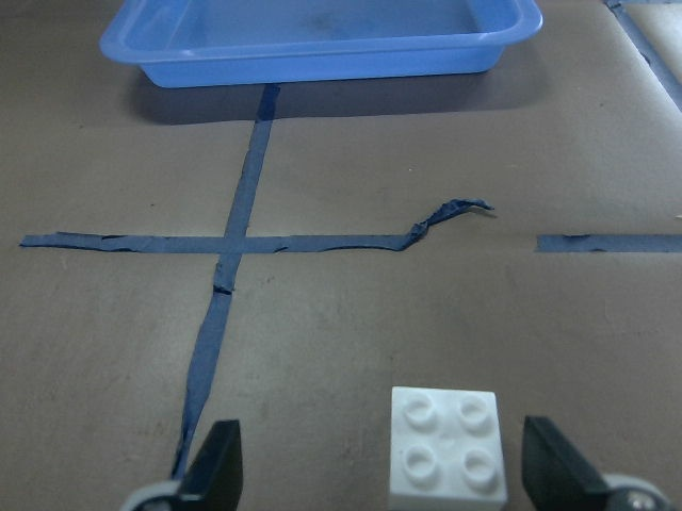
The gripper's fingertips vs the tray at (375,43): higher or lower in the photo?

lower

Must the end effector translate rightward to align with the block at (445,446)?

yes

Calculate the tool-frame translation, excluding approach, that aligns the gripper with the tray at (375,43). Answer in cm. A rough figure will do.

1 right / 16 up

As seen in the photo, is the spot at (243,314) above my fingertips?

yes

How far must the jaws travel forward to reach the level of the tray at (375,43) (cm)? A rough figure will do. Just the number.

13

